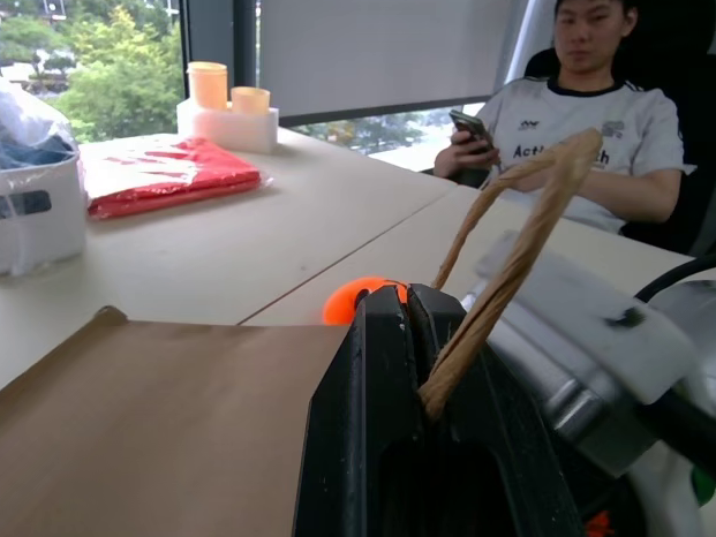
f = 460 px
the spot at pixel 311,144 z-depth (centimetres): 80
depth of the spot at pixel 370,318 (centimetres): 8
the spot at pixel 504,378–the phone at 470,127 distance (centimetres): 94
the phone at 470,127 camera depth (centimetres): 93
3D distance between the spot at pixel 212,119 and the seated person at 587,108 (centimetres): 74
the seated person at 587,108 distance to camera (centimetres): 94
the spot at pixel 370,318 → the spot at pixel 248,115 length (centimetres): 68
